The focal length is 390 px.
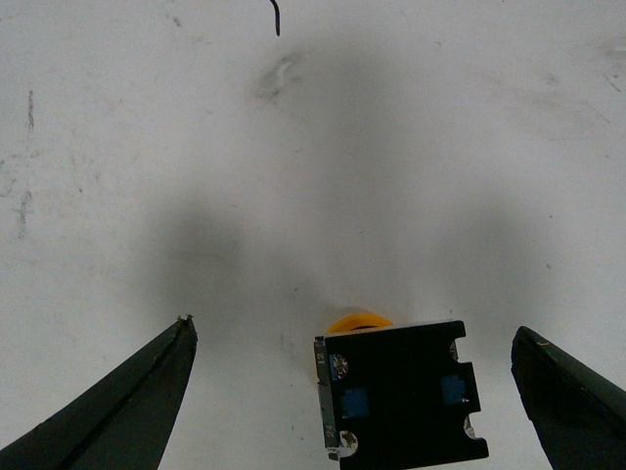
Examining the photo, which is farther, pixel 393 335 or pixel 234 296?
pixel 234 296

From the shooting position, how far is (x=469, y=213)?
173 millimetres

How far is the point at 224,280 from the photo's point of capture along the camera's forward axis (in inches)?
6.53

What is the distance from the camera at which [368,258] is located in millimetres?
168

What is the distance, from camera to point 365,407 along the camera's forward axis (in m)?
0.087

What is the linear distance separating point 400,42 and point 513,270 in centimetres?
12.2

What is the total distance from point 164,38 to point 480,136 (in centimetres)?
16.1

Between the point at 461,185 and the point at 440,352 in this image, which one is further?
the point at 461,185

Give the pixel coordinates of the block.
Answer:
(399,392)

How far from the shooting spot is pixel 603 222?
17.3 cm

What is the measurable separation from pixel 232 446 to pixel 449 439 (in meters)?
0.099

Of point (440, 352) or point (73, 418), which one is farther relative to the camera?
point (440, 352)

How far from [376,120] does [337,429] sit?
0.459 ft

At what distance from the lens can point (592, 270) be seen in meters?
0.168

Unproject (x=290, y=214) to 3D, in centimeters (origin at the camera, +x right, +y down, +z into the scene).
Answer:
(-1.0, -1.1, 17.2)

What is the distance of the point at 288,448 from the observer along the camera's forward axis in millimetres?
152

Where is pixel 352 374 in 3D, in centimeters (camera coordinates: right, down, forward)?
(0.9, 3.0, 8.8)

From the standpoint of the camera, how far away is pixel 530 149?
181 mm
